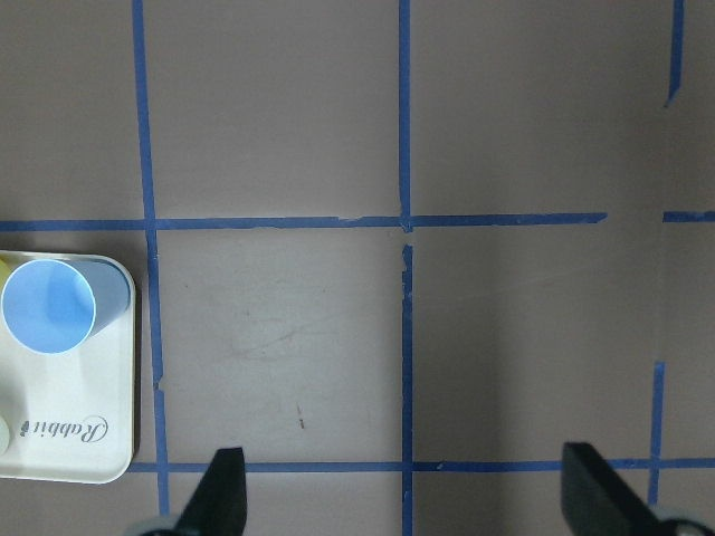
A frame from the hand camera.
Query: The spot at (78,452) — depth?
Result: 51.0 centimetres
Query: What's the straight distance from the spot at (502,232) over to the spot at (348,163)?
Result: 15.7 centimetres
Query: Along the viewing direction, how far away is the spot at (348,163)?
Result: 47.9 centimetres
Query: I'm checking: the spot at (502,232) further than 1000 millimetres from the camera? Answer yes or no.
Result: no
